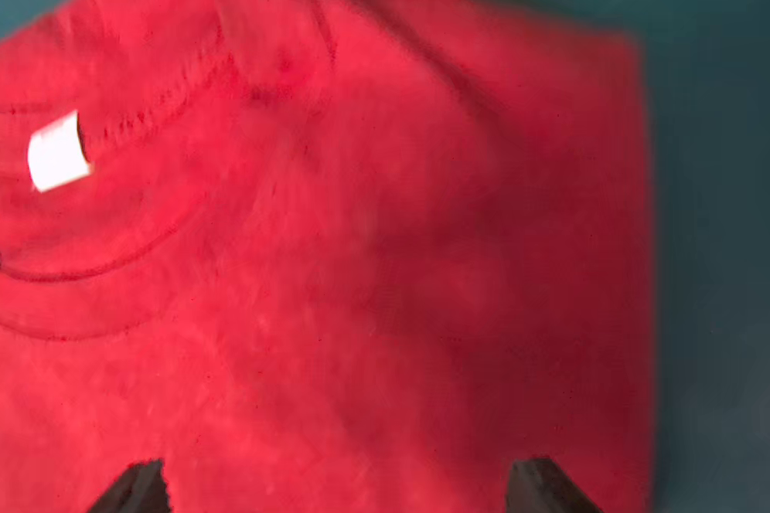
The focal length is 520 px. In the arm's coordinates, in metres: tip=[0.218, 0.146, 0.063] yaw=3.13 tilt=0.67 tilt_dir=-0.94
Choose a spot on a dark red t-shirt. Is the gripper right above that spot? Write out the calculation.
Dark red t-shirt: pixel (328, 300)
Where the gripper would land: (405, 425)
Error right in the image ≈ -0.021 m
Error up in the image ≈ 0.031 m
Image right, in the arm's axes = (cos(yaw), sin(yaw)) = (cos(3.13), sin(3.13)) = (-1.000, 0.012)
Image up, in the arm's axes = (-sin(yaw), cos(yaw)) = (-0.012, -1.000)
Move = error right * image right + error up * image up = -0.021 * (-1.000, 0.012) + 0.031 * (-0.012, -1.000) = (0.021, -0.031) m
New position = tip + move = (0.218, 0.146) + (0.021, -0.031) = (0.239, 0.115) m
Distance to move = sqrt(0.021^2 + (-0.031)^2) = 0.037 m
Lined up (within 0.02 m)? 0.037 >= 0.02, so no
